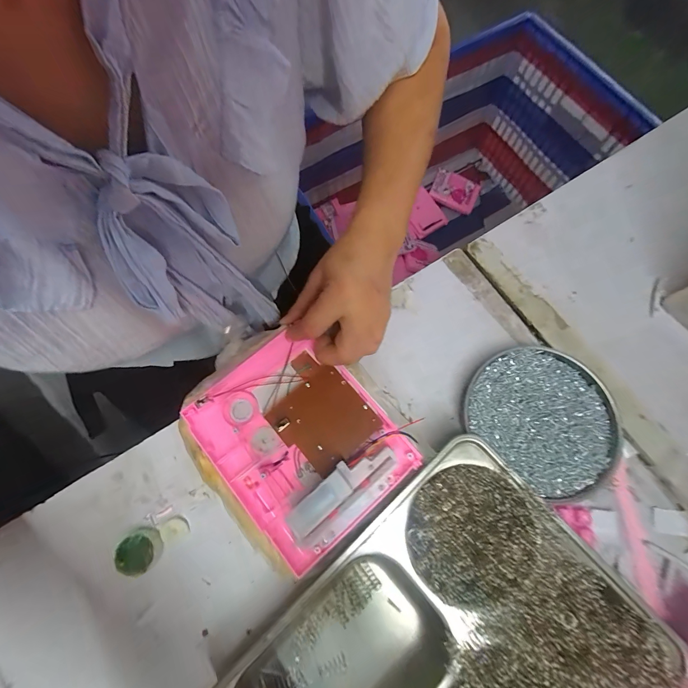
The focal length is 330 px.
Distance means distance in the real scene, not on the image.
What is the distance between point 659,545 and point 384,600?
9.72 inches

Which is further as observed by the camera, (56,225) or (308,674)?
(308,674)

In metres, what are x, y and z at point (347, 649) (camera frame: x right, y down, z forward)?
(0.002, 0.246, 0.264)

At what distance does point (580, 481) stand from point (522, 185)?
1.117 m

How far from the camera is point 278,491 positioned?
0.271 m

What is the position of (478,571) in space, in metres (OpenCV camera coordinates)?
(0.099, 0.168, 0.242)

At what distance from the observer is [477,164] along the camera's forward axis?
4.035 ft

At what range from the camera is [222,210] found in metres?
0.234

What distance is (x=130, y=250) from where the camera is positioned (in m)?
0.185

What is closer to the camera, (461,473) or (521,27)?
(461,473)

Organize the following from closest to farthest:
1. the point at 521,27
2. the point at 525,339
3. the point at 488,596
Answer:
the point at 488,596, the point at 525,339, the point at 521,27

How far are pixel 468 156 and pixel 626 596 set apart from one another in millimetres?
1373

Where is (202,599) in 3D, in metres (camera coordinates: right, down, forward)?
(-0.120, 0.217, 0.279)

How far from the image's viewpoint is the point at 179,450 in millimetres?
312

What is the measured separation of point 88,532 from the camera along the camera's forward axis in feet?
0.957

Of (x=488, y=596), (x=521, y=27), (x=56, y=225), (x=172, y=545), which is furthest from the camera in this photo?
(x=521, y=27)

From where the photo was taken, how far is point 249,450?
0.282 meters

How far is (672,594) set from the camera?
276mm

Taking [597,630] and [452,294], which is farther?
[452,294]

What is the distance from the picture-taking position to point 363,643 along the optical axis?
26.6cm

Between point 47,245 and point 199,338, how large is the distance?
17.3cm

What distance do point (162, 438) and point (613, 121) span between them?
1171 mm

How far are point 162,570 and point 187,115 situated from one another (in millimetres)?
345
